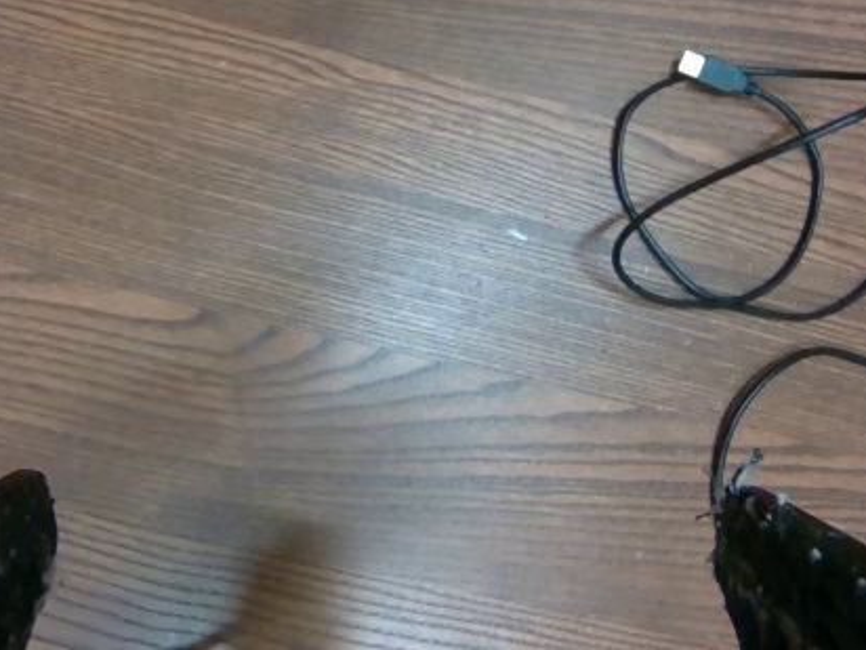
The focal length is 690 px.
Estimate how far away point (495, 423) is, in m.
0.384
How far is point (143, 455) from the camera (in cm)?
36.6
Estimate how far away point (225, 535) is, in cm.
36.5
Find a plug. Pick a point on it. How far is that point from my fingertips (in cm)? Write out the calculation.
Where the fingertips would meet: at (388, 514), depth ≈ 9.5 cm
Plug: at (717, 74), depth ≈ 40.2 cm
Forward = object depth - fingertip depth = 40.2 - 9.5 = 30.7 cm
Right of the fingertips ≈ 19.2 cm
Down from the fingertips ≈ -15.1 cm
Straight-line distance = √(forward² + right² + down²) = √(30.7² + 19.2² + (-15.1)²) = 39.2 cm
